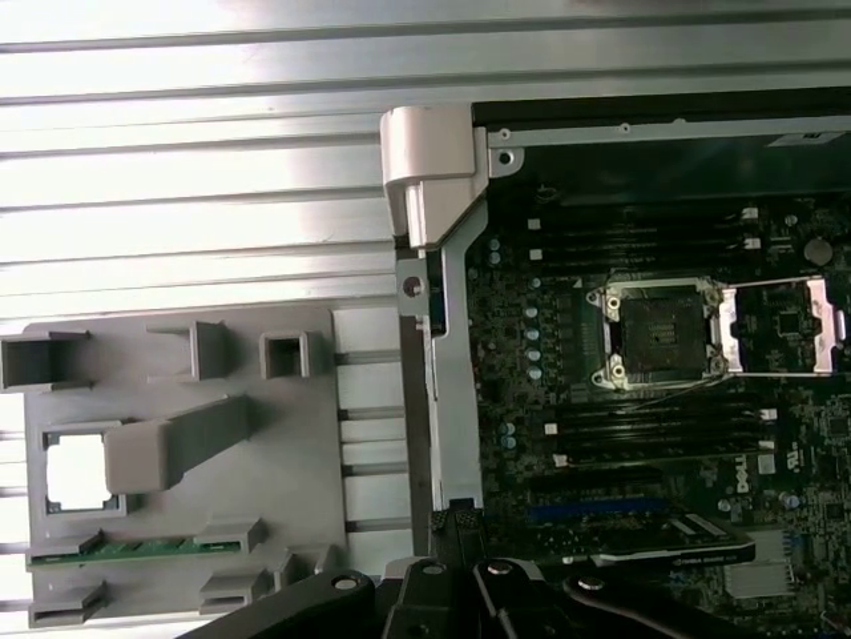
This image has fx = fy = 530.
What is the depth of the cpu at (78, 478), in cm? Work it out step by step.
Real size ≈ 5.0 cm
Edges: (76, 434), (80, 508)
Size in pixels = √((80 − 76)² + (508 − 434)²) = 74 px
Distance from the camera = focal length × real size / size in pixels = 530 × 5.0 / 74 = 35.8 cm
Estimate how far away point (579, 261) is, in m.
0.361
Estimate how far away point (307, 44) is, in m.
0.386
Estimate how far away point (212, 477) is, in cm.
36.8
